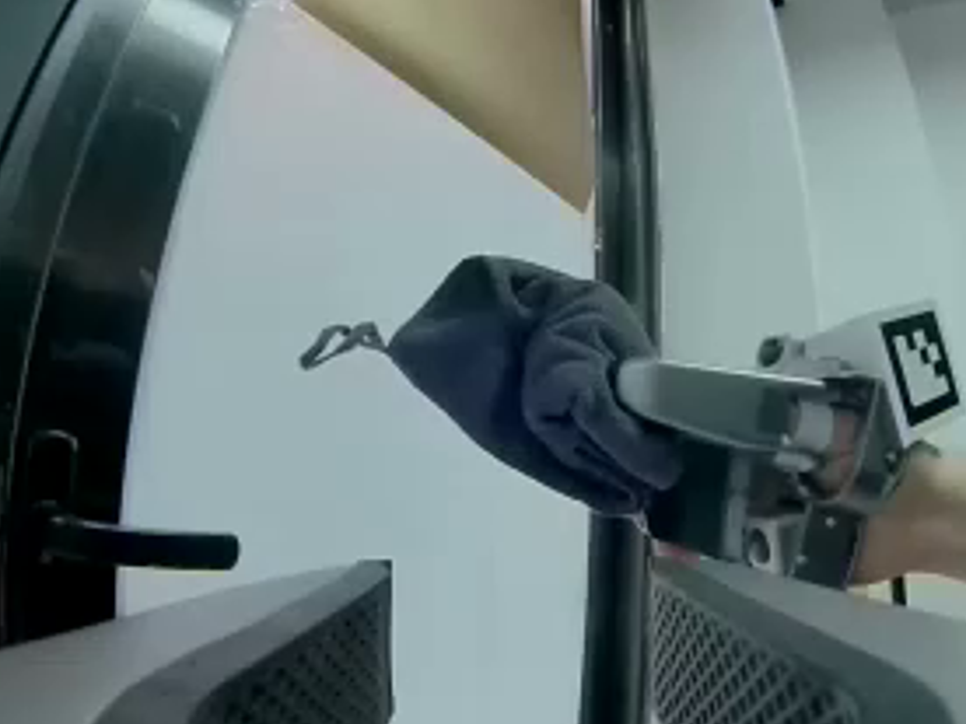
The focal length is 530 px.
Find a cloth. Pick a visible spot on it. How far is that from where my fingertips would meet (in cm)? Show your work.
Where the fingertips would meet: at (546, 569), depth: about 11.0 cm
Cloth: at (540, 372), depth: about 23.5 cm
Forward = object depth - fingertip depth = 23.5 - 11.0 = 12.5 cm
Right of the fingertips: about 0.6 cm
Down from the fingertips: about -3.3 cm
Straight-line distance = sqrt(forward^2 + right^2 + down^2) = sqrt(12.5^2 + 0.6^2 + (-3.3)^2) = 12.9 cm
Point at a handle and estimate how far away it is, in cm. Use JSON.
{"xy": [127, 547], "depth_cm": 24.7}
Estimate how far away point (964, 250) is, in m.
1.122
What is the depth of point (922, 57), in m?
1.291
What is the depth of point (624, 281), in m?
0.910
